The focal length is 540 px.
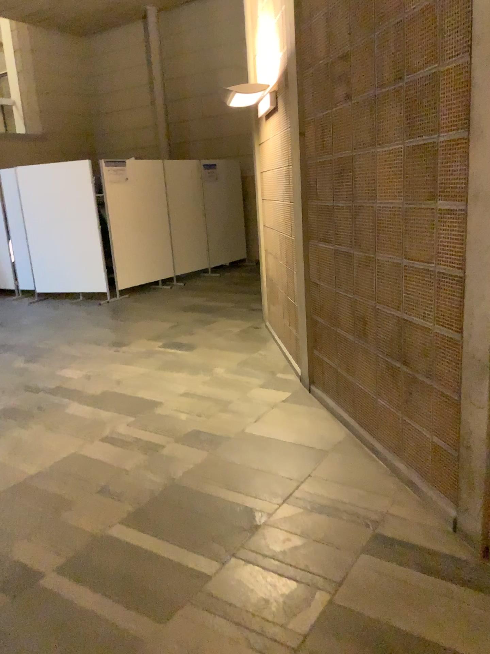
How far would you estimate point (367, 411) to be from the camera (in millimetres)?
3020

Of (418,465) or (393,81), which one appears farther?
(418,465)

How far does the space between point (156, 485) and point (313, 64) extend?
2.47 metres

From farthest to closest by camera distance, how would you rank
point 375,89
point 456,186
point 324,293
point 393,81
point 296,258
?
point 296,258
point 324,293
point 375,89
point 393,81
point 456,186

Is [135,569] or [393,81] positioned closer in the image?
[135,569]

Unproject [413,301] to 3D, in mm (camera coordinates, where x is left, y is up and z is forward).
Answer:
(-747, 81, 2393)

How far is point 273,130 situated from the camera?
13.0 ft

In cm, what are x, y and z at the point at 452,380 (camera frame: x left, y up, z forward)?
(-84, -25, 219)

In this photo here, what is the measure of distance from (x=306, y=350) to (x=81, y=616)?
7.74 feet

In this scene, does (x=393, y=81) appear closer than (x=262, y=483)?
Yes

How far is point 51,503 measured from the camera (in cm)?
270

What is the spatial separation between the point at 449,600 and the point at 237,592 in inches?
29.6

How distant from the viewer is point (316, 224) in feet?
11.1

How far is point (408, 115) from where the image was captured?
224 cm

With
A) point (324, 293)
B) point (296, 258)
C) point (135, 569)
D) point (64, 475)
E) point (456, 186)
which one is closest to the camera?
point (456, 186)

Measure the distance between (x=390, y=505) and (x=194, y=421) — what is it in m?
1.46

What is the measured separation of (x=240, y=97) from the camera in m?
4.46

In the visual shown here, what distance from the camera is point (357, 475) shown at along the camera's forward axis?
9.00ft

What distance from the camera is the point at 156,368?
4.65m

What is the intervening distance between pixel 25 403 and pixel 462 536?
10.2 ft

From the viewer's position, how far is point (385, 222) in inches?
100

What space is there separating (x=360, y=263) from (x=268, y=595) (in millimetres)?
1658

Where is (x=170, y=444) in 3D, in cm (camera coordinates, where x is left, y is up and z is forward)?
(43, -74, 323)
